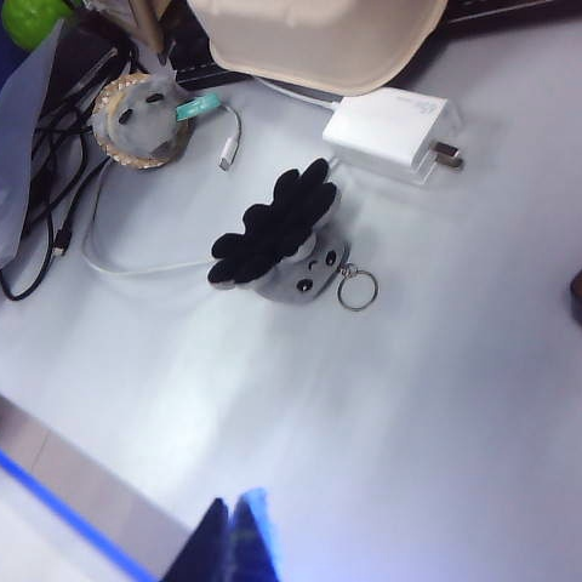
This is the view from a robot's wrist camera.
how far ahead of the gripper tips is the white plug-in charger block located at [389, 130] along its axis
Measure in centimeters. 25.5 centimeters
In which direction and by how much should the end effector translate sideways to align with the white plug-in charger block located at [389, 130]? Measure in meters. Right 0.066 meters
